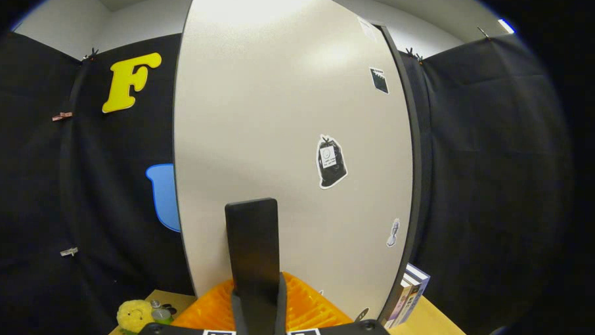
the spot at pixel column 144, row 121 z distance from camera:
61.8 centimeters
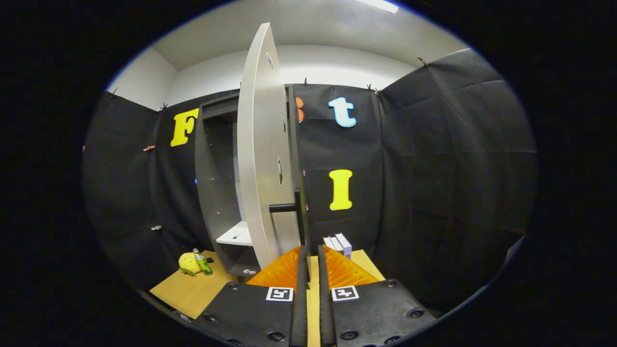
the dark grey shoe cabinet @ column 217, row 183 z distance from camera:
56.3 centimeters
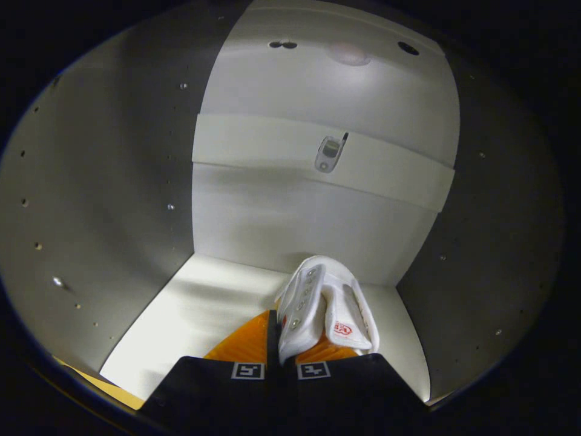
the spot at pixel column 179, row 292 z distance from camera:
19.4 centimeters
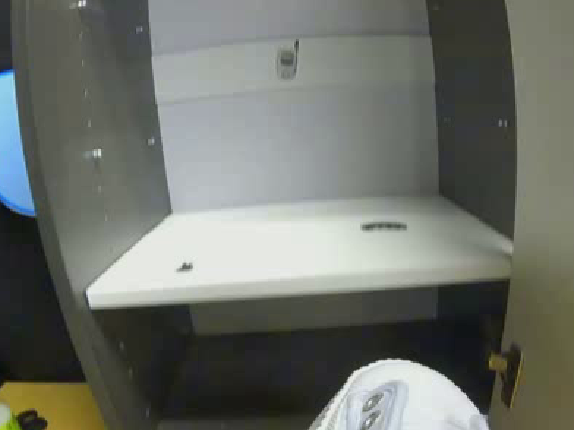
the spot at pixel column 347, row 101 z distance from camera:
56.0 centimeters
